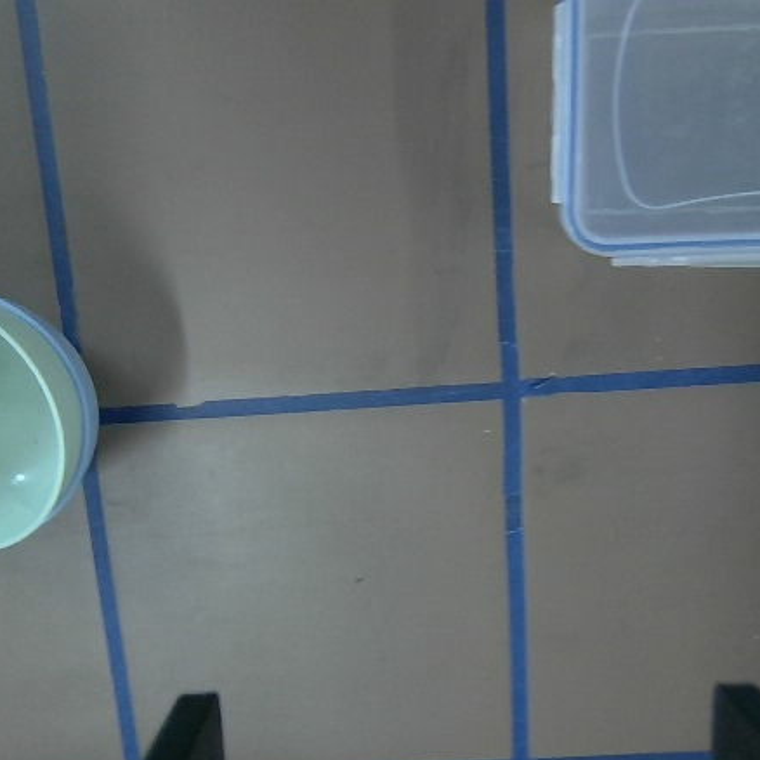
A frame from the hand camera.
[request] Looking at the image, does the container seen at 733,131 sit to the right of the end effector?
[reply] yes
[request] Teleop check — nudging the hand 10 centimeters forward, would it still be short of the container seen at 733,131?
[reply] yes
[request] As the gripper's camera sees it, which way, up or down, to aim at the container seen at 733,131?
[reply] up
